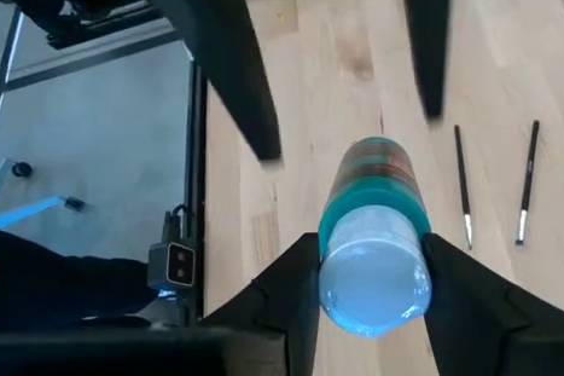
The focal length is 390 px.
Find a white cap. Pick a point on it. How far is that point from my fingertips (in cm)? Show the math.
Where the fingertips would meet: pixel (372, 251), depth ≈ 10.9 cm
White cap: pixel (373, 276), depth ≈ 8.9 cm
Ahead = object depth − fingertip depth = 8.9 − 10.9 = -2.0 cm
Right of the fingertips ≈ -0.2 cm
Down from the fingertips ≈ 0.2 cm
Total distance = √(ahead² + right² + down²) = √((-2.0)² + (-0.2)² + 0.2²) = 2.0 cm
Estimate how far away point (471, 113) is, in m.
0.444
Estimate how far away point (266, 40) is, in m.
0.563
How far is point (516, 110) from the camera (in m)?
0.433
